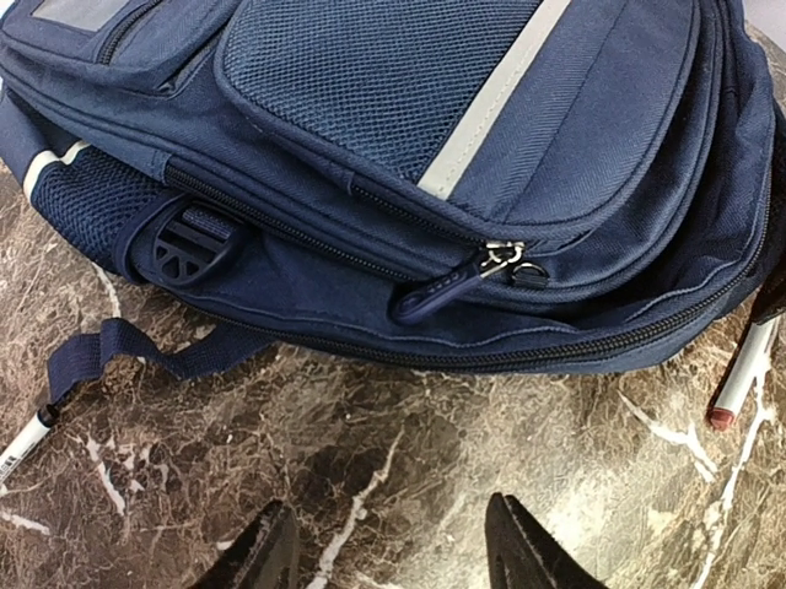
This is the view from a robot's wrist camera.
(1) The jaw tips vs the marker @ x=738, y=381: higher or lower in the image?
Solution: Lower
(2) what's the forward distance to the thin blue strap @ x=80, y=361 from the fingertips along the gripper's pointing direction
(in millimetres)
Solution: 63
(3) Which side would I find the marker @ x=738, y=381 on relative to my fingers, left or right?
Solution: right
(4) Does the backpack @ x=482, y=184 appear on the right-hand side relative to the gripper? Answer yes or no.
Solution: Yes
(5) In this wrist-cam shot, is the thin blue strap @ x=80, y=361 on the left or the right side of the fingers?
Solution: left
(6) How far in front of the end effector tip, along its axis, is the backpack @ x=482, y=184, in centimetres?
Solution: 5.5
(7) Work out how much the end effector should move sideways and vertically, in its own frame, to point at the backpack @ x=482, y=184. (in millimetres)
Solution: right: 25; up: 69
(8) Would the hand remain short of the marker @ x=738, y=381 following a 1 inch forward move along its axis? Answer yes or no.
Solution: Yes
